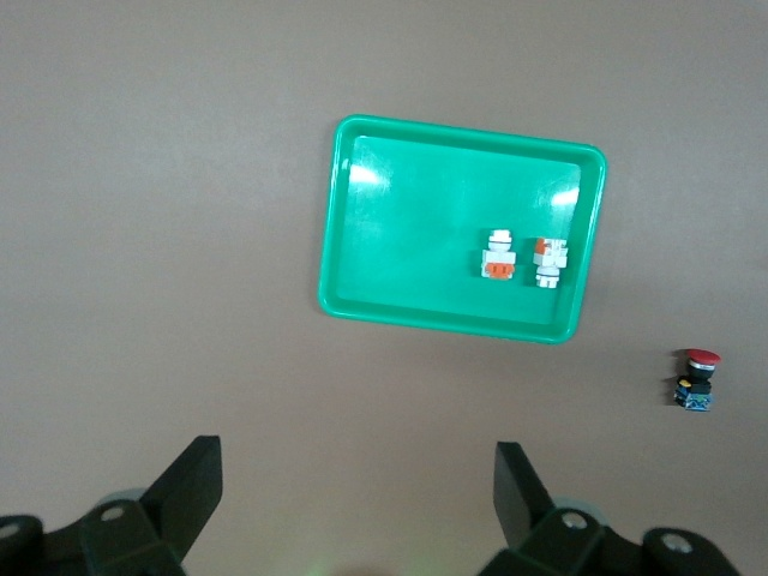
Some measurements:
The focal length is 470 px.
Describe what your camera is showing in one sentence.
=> A green tray holding two small white and orange toy-like pieces sits on a plain greyish surface, with a small red-topped black and blue figure to the right and two black gripper fingers at the bottom.
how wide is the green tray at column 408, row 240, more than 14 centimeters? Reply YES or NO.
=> YES.
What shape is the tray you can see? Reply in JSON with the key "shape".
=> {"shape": "rectangle with rounded corners"}
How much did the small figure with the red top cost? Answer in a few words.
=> Can't tell from the photo.
